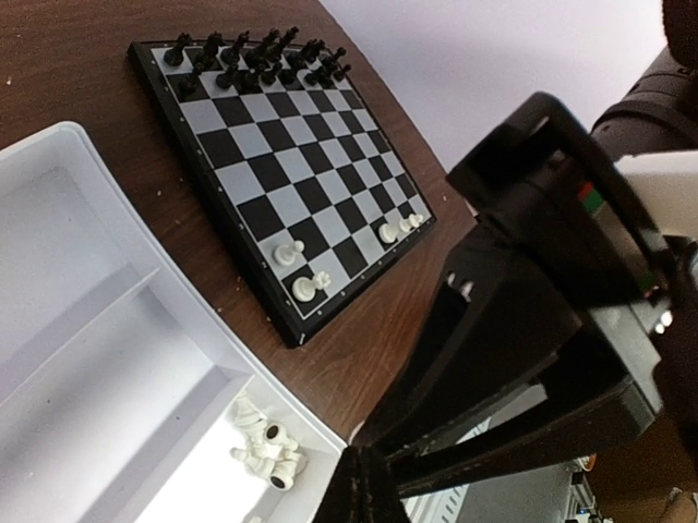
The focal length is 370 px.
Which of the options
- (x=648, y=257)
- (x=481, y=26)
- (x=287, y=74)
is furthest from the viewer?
(x=481, y=26)

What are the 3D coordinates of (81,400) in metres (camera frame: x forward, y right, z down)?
(0.147, -0.146, 0.068)

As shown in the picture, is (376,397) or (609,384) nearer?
(609,384)

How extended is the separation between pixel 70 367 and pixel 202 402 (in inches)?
3.20

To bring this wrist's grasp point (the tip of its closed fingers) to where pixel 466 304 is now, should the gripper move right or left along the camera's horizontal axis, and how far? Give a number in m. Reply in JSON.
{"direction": "right", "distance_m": 0.033}

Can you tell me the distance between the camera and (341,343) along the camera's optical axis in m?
0.30

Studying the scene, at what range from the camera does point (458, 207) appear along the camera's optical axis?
568 millimetres

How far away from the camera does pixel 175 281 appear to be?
0.18m

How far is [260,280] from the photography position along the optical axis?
0.811ft

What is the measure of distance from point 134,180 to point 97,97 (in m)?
0.08

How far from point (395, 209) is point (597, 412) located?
339mm

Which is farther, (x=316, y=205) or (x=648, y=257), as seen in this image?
(x=316, y=205)

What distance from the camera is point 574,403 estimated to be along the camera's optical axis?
0.248 ft

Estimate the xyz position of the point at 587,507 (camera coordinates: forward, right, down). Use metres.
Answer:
(0.578, 0.497, 0.512)

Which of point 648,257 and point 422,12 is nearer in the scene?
point 648,257

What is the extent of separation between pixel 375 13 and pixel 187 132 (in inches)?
18.85

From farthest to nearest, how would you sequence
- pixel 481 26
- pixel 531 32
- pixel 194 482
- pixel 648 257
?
1. pixel 481 26
2. pixel 531 32
3. pixel 194 482
4. pixel 648 257

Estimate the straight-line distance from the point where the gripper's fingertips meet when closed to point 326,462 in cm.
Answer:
13.9

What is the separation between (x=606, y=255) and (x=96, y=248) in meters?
0.24

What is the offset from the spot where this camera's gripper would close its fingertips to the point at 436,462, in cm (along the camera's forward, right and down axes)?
(0.2, 2.2, 0.2)

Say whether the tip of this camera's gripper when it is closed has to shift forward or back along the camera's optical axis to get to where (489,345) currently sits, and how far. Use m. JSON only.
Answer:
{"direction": "back", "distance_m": 0.019}

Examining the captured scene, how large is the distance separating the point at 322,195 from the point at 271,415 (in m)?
0.19

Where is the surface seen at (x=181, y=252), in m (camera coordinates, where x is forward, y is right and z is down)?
(0.225, -0.118, -0.013)

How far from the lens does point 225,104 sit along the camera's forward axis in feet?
0.89

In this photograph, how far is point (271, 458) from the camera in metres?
0.21

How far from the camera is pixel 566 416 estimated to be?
76 millimetres

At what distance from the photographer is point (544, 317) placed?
6.8 centimetres
